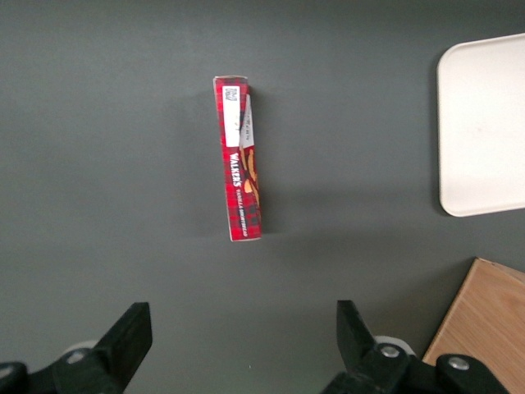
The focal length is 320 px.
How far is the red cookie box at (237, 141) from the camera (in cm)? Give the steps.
Actual size ≈ 21.2 cm
Edges: (230, 77), (248, 240)
Size in pixels = √((248 − 230)² + (240 − 77)²) = 164 px
Depth = focal length × actual size ÷ size in pixels = 320 × 21.2 ÷ 164 = 41.4 cm
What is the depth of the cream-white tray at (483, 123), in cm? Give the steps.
Actual size ≈ 26.8 cm
Edges: (480, 40), (480, 213)
Size in pixels = 213 − 40 = 173 px
Depth = focal length × actual size ÷ size in pixels = 320 × 26.8 ÷ 173 = 49.6 cm
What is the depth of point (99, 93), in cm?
48.0
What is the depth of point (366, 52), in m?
0.471
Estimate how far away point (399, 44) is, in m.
0.469
